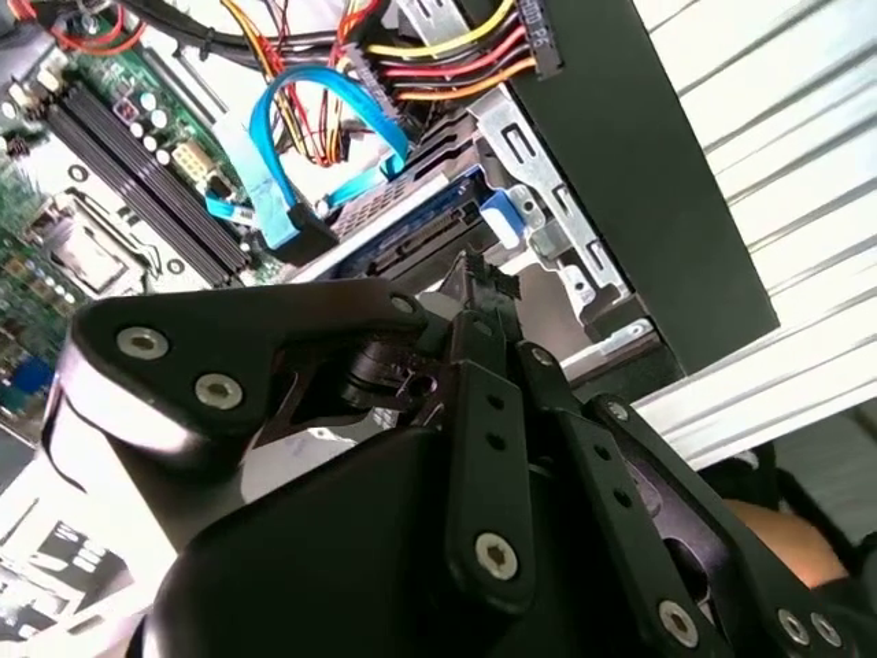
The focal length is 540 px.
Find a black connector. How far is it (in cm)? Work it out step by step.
Position in the image: (315, 239)
Endpoints: (289, 262), (319, 219)
Size in the image = sqrt((319 - 289)^2 + (262 - 219)^2) = 52 px
True size: about 1.3 cm
Distance = focal length * true size / size in the image = 540 * 1.3 / 52 = 13.5 cm
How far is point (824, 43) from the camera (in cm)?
29.6
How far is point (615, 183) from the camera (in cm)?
16.2
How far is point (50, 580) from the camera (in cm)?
34.6
